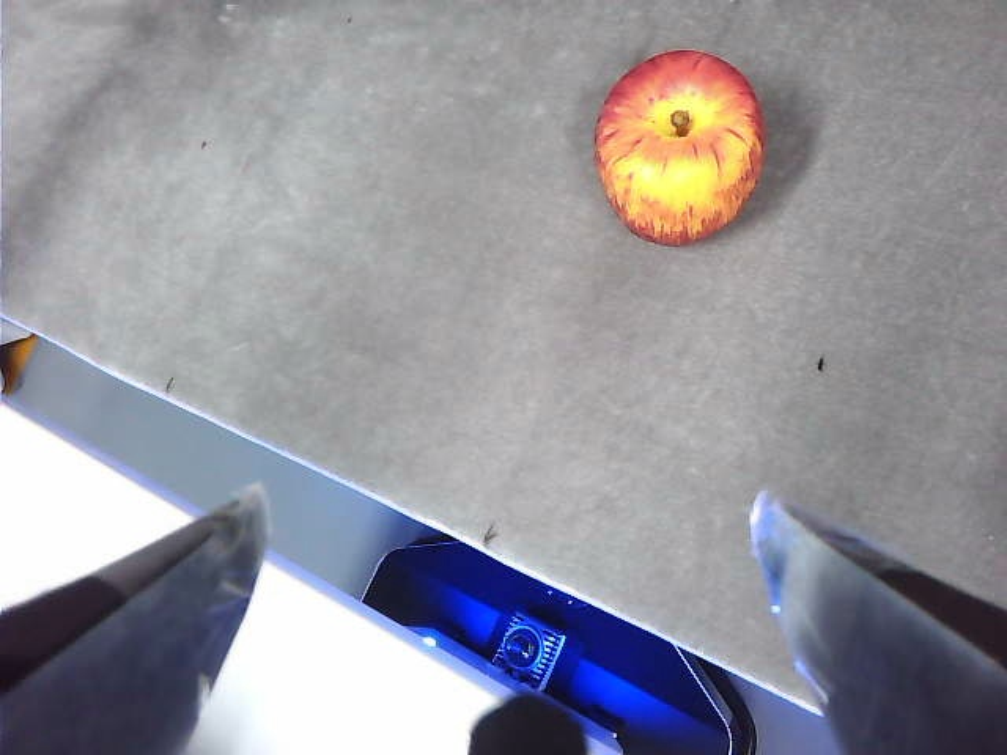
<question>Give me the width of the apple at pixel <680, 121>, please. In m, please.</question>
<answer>Somewhere near 0.065 metres.</answer>
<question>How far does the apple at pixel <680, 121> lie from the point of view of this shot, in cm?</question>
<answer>Its depth is about 28.3 centimetres.</answer>
